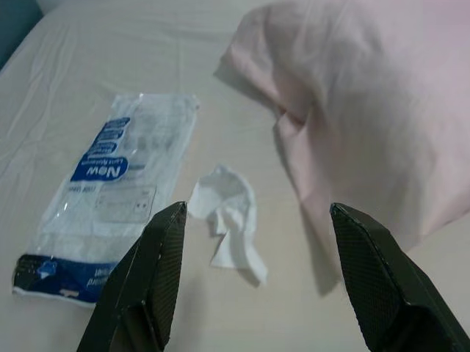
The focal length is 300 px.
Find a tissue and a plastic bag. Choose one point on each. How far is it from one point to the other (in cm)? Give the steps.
Tissue: at (228, 221), depth: about 32.5 cm
Plastic bag: at (103, 194), depth: about 39.1 cm
Gap in the image plane: about 16.6 cm
Depth gap = 39.1 - 32.5 = 6.6 cm
Straight-line distance = sqrt(gap in the image plane^2 + depth gap^2) = sqrt(16.6^2 + 6.6^2) = 17.9 cm
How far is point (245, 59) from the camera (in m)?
0.463
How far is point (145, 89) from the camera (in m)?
0.529
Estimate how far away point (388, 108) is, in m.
0.277
